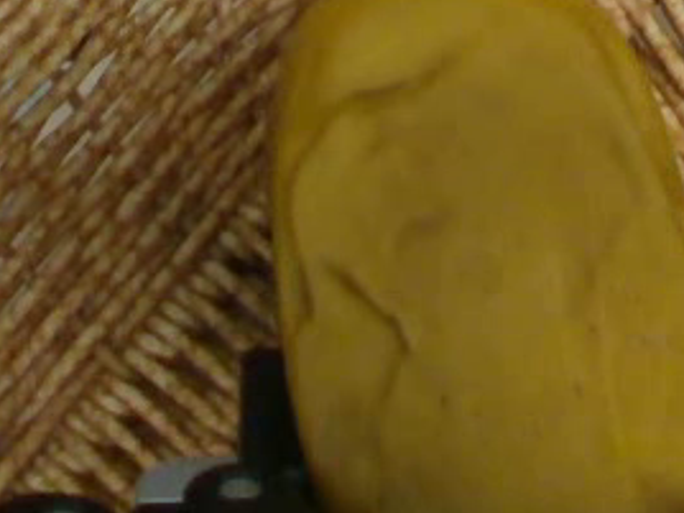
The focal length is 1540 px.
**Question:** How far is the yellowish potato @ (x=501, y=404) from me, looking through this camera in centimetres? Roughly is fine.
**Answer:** 15 centimetres

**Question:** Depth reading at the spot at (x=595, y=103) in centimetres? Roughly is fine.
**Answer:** 17 centimetres

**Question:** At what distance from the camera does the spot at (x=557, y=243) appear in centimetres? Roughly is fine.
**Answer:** 16 centimetres

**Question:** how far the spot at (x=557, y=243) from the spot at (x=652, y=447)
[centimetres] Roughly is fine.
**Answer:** 2 centimetres

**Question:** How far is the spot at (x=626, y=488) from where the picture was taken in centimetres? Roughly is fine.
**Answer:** 15 centimetres

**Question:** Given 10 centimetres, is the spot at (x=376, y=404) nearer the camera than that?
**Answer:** Nope

